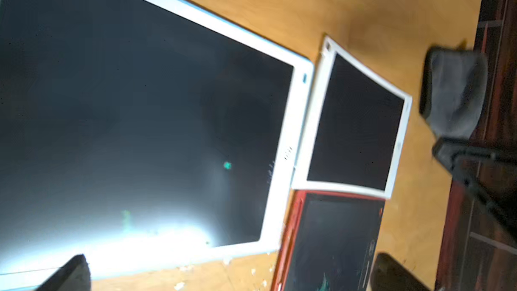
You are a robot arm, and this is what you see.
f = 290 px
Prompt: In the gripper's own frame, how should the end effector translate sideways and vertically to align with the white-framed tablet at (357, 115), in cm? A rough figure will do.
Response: right by 18, then down by 9

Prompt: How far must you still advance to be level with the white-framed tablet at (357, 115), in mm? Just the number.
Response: 268

